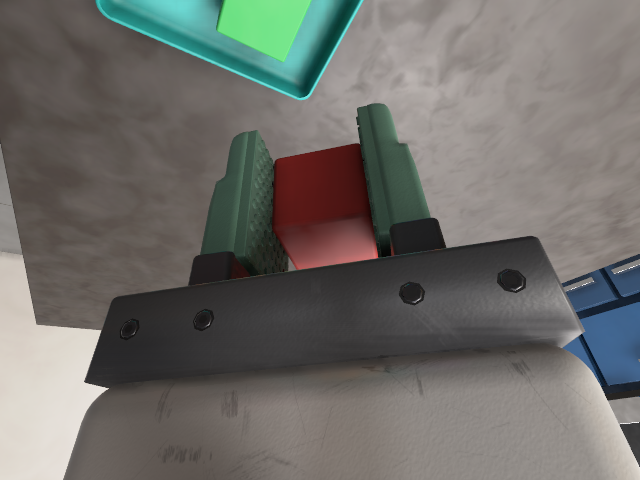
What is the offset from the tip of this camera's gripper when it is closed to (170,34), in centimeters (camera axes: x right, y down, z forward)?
(-11.1, -12.2, 11.8)

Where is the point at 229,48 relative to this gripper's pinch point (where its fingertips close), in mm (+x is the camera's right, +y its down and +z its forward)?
(-72, -123, 138)

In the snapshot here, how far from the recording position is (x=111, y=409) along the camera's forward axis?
6.3 centimetres

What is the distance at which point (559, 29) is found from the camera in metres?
0.276

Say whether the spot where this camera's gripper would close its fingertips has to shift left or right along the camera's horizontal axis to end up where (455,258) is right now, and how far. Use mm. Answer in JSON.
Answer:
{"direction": "right", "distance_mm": 27}

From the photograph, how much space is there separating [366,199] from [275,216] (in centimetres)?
3.1

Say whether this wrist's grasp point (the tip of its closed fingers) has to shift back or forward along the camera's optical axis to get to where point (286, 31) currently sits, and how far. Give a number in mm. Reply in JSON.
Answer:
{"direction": "forward", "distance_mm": 105}

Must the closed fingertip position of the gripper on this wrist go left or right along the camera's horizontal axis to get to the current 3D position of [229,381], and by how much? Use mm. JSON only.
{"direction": "left", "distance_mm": 16}

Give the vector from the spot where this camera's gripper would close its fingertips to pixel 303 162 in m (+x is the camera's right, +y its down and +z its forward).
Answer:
(-0.005, 0.003, -0.006)

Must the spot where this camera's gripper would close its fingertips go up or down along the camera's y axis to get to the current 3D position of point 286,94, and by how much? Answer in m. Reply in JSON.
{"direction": "up", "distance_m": 0.094}

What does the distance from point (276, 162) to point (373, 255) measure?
5.1cm

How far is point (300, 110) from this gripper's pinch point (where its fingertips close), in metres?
0.218

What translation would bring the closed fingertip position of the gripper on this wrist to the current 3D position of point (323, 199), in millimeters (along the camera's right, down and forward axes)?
(2, 18, -17)

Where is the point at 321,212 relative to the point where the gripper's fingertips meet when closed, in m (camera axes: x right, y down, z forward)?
(0.001, 0.022, -0.019)

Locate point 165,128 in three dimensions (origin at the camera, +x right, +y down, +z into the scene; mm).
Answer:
(-154, -111, 329)

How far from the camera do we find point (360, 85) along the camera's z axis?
1.002 feet

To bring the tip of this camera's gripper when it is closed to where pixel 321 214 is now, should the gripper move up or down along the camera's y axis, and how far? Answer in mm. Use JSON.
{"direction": "down", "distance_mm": 23}

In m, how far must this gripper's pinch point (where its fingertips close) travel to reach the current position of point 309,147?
0.246

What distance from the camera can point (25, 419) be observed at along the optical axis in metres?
1.577

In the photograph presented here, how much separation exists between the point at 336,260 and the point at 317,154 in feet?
0.134
